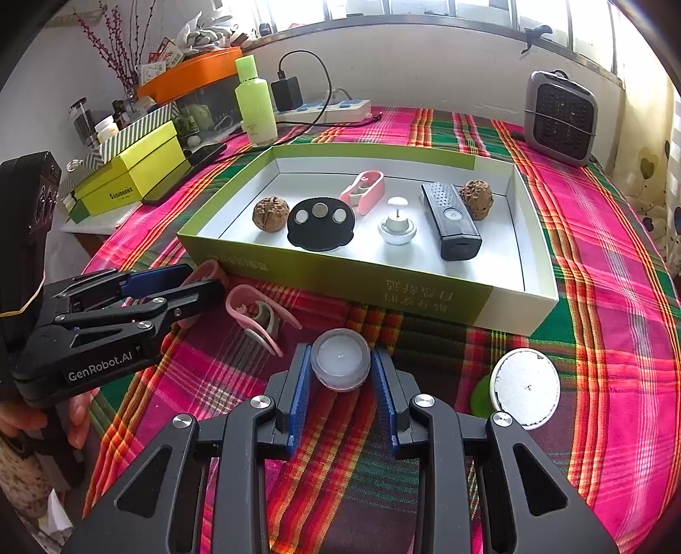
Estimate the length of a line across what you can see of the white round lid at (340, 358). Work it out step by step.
Actual size ≈ 3.0 cm
Opposite edges: (340, 328), (340, 391)
Size in pixels = 391 − 328 = 63 px
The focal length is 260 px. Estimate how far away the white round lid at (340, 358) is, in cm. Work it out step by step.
Distance from the camera = focal length × actual size / size in pixels = 260 × 3.0 / 63 = 12.4 cm
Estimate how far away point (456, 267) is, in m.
0.15
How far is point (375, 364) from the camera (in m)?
0.11
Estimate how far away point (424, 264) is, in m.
0.16
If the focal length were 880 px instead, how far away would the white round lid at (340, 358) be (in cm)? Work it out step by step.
Distance from the camera = focal length × actual size / size in pixels = 880 × 3.0 / 63 = 41.9 cm
